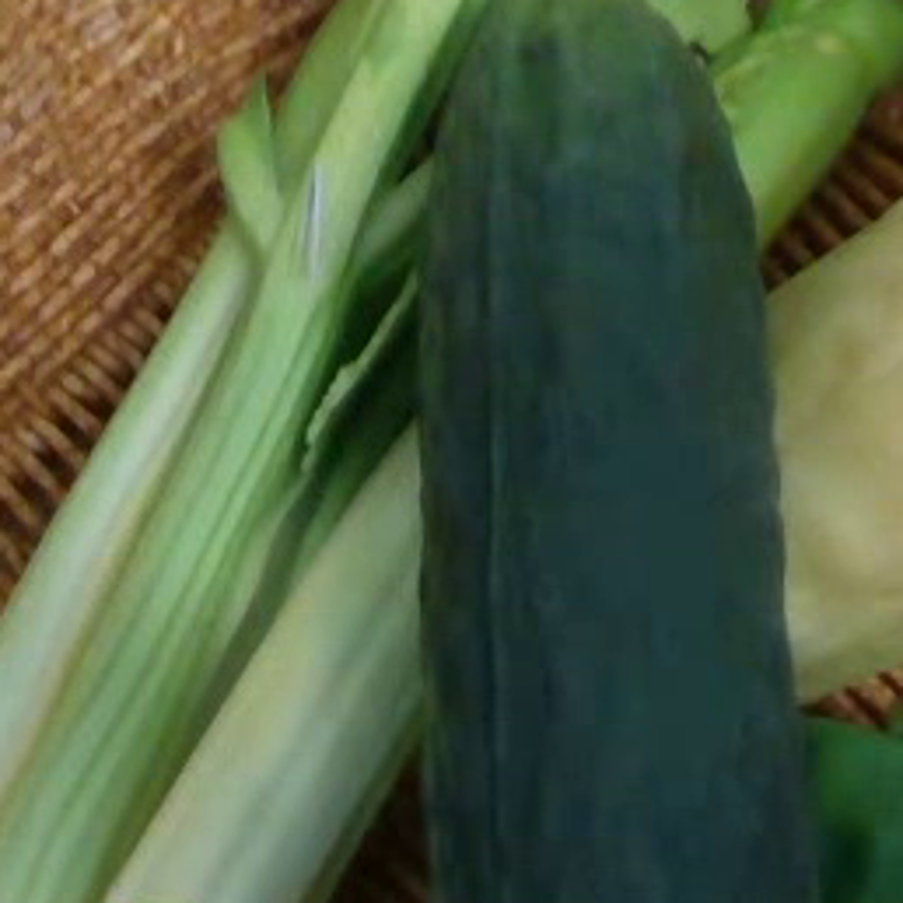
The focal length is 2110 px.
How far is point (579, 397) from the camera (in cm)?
21.9
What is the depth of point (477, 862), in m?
0.21
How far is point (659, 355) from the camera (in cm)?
22.1
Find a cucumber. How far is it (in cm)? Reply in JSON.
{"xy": [614, 740], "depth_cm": 20.5}
